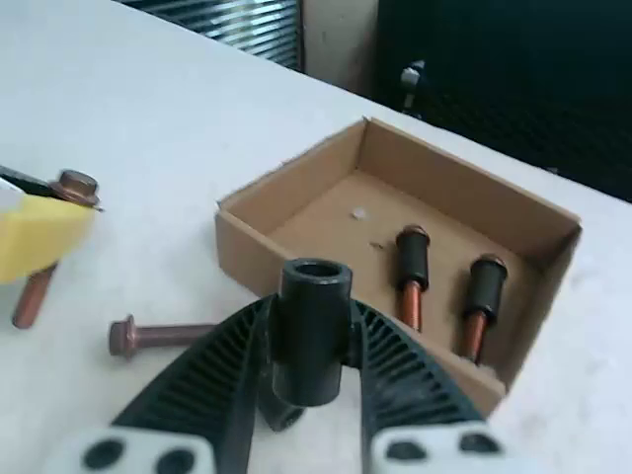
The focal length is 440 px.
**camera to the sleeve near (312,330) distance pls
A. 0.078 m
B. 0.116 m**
B.

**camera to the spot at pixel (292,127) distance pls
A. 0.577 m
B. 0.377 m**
B.

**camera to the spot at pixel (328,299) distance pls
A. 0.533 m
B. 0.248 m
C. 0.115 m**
C.

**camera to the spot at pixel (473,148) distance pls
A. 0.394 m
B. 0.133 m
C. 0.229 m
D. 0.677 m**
A.

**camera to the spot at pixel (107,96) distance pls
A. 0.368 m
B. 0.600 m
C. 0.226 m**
A.

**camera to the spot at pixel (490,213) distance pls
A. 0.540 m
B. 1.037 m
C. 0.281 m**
C.

